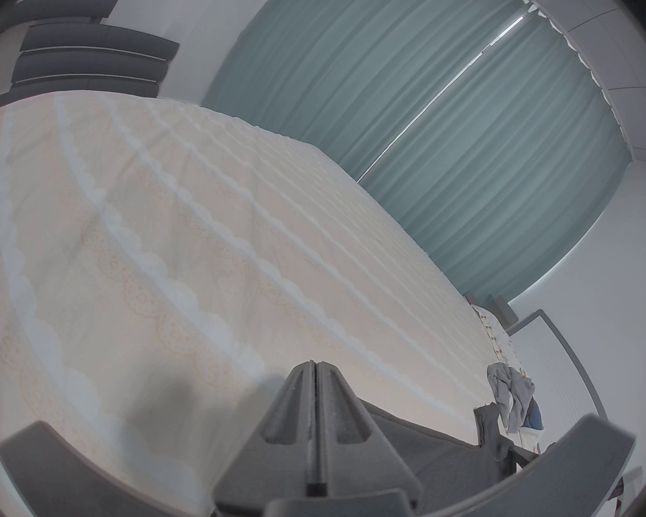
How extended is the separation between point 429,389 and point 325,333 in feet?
0.611

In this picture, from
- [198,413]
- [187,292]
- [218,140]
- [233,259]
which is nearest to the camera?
[198,413]

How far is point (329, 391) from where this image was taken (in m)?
0.069

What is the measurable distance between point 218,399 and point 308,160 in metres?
0.733

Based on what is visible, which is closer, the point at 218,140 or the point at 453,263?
the point at 218,140

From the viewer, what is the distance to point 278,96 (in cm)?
130.1

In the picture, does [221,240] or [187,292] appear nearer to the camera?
[187,292]

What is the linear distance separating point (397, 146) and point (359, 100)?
42.6cm

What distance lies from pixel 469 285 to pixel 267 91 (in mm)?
2344

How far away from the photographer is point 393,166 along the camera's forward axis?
4.238 feet

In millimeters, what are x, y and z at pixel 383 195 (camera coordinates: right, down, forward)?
(436, -460, 1383)

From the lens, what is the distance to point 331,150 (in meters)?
1.360

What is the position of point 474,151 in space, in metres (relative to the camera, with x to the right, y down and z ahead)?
(1.048, -0.747, 1.082)

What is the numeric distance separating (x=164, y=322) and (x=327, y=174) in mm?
705

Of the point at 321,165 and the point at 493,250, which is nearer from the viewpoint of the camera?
the point at 321,165

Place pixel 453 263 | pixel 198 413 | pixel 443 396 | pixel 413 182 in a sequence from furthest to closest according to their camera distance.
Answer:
pixel 453 263 → pixel 413 182 → pixel 443 396 → pixel 198 413

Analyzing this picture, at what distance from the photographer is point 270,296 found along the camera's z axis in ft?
0.522

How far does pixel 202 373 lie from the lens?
0.287 ft

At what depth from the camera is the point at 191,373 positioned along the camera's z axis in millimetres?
84

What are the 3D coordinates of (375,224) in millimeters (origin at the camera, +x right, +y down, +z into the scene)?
(170, -111, 638)

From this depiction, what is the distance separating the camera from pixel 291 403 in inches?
2.44

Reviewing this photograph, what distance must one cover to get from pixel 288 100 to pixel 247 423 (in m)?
1.806

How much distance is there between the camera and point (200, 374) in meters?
0.087
